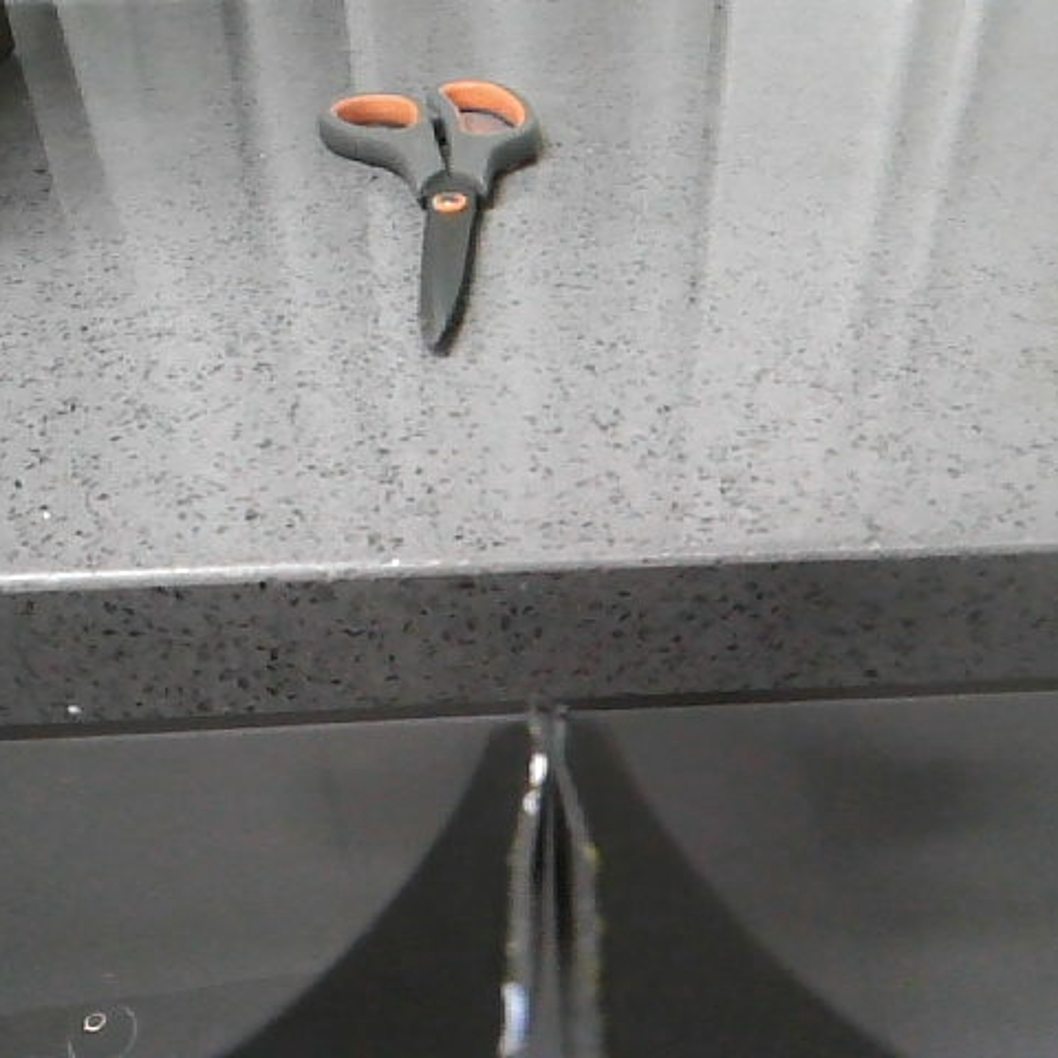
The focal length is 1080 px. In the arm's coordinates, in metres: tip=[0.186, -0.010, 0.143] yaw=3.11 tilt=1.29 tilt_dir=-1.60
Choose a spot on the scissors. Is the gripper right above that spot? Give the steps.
Scissors: at (446, 144)
Spot straight below the gripper: (569, 992)
Error right in the picture ≈ -0.032 m
Error up in the picture ≈ 0.309 m
Picture right, in the arm's axes = (cos(yaw), sin(yaw)) = (cos(3.11), sin(3.11)) = (-1.000, 0.032)
Picture up, in the arm's axes = (-sin(yaw), cos(yaw)) = (-0.032, -1.000)
Move = error right × picture right + error up × picture up = -0.032 × (-1.000, 0.032) + 0.309 × (-0.032, -1.000) = (0.022, -0.310) m
New position = tip + move = (0.186, -0.010) + (0.022, -0.310) = (0.208, -0.320) m
Distance to move = √(0.022² + (-0.310)²) = 0.311 m
Lined up (within 0.02 m)? 0.311 ≥ 0.02, so no
